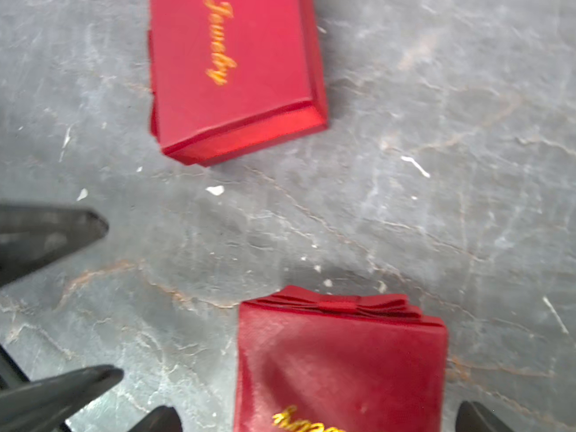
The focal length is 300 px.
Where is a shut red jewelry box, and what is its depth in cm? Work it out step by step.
Pixel: (338, 399)
Endpoints: (236, 399), (440, 412)
Size in the image = sqrt((440 - 236)**2 + (412 - 399)**2) = 204 px
Physical size ~ 8.0 cm
Depth = focal length * physical size / size in the image = 300 * 8.0 / 204 = 11.8 cm
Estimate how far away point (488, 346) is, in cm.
13.1
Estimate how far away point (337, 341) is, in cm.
11.4
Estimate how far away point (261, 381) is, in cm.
12.2
